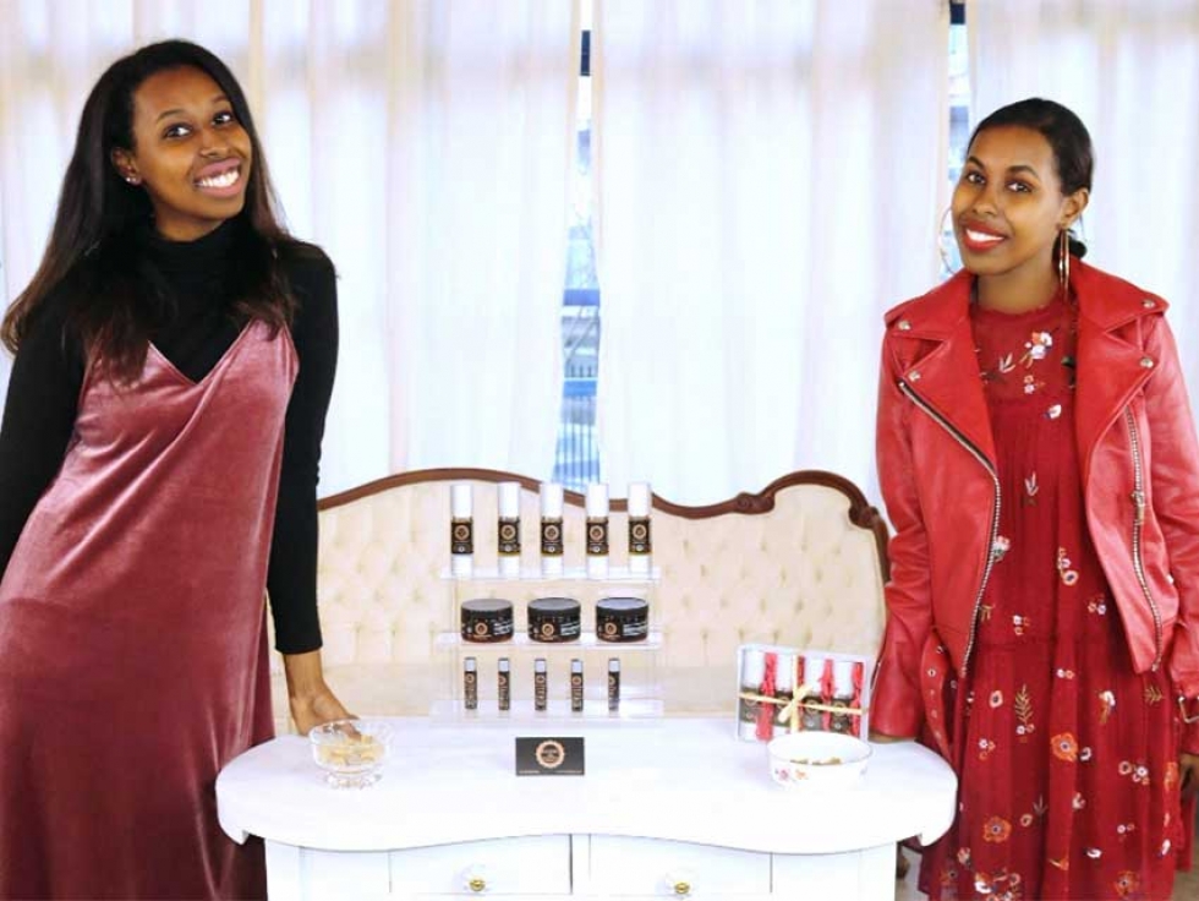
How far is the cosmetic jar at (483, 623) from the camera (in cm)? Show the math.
Edge pixels: (460, 620), (513, 620)
Physical size ≈ 9.4 cm
Size in pixels = 513 − 460 = 53 px
Focal length ≈ 1310 px
Distance = focal length × physical size ÷ size in pixels = 1310 × 9.4 ÷ 53 = 232.3 cm
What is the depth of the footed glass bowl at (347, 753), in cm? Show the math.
Edge pixels: (310, 750), (386, 750)
Physical size ≈ 11.8 cm
Size in pixels = 386 − 310 = 76 px
Distance = focal length × physical size ÷ size in pixels = 1310 × 11.8 ÷ 76 = 203.4 cm
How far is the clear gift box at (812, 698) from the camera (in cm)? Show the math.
Edge pixels: (738, 692), (869, 692)
Physical size ≈ 22.2 cm
Size in pixels = 869 − 738 = 131 px
Distance = focal length × physical size ÷ size in pixels = 1310 × 22.2 ÷ 131 = 222.0 cm
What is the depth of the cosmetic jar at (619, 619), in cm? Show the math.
Edge pixels: (595, 619), (649, 619)
Physical size ≈ 9.6 cm
Size in pixels = 649 − 595 = 54 px
Distance = focal length × physical size ÷ size in pixels = 1310 × 9.6 ÷ 54 = 232.9 cm
